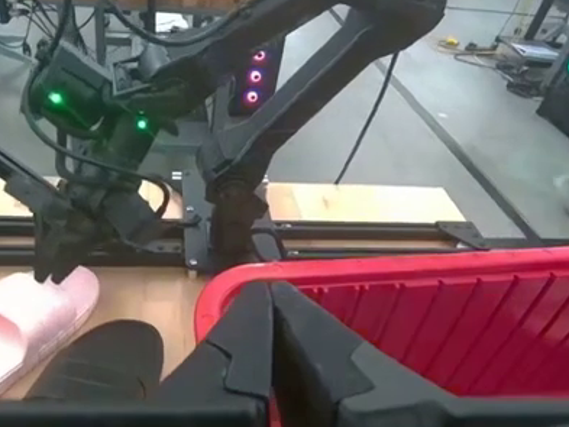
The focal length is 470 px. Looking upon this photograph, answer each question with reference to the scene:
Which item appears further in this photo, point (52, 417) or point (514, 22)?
point (514, 22)

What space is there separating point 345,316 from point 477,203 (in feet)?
7.475

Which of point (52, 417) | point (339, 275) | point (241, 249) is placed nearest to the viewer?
point (52, 417)

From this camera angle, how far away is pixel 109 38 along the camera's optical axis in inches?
103.95

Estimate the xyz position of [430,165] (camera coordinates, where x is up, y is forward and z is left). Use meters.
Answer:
(0.257, 2.681, -0.783)

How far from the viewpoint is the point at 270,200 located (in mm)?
742

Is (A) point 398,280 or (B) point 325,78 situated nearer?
(A) point 398,280

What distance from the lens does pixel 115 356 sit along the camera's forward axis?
425 mm

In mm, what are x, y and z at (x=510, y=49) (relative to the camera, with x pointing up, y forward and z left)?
(1308, 4050, -1792)

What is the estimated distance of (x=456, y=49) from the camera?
415.1 centimetres

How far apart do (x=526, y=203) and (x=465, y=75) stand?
162.5cm

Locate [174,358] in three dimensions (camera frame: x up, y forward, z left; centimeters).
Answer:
(-15.8, 49.8, 12.0)

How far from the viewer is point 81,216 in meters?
0.457

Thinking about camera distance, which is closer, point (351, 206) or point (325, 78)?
point (325, 78)

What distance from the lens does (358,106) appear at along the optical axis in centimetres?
307.2

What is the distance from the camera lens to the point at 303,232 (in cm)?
67.0

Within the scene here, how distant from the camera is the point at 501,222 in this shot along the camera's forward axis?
7.806 feet

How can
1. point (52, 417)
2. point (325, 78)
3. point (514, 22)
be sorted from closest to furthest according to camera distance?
1. point (52, 417)
2. point (325, 78)
3. point (514, 22)

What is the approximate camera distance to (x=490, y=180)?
266.2 cm

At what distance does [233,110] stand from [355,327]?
2.427 meters

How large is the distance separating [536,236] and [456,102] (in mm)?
1397

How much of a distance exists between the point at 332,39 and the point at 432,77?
3443 millimetres

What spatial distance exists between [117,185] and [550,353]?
457 millimetres
